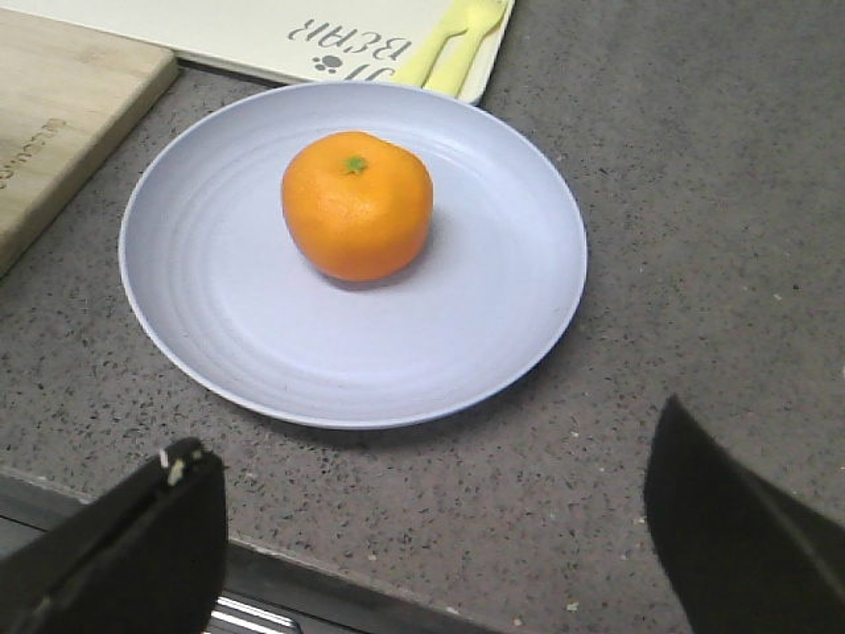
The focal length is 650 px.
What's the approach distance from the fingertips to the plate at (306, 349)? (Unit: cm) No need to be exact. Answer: 18
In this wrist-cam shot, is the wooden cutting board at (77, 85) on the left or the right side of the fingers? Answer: left
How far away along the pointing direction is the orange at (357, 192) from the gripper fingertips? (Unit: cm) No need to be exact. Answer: 20
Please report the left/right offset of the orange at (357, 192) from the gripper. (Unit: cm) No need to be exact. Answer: 3 left
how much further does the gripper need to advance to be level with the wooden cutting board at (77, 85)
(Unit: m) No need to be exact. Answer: 0.31
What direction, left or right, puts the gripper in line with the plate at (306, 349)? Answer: left
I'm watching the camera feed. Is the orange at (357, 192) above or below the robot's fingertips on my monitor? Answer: above
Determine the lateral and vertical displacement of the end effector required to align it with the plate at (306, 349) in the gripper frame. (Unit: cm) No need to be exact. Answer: 6 left, 6 down
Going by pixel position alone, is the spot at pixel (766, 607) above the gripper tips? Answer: no
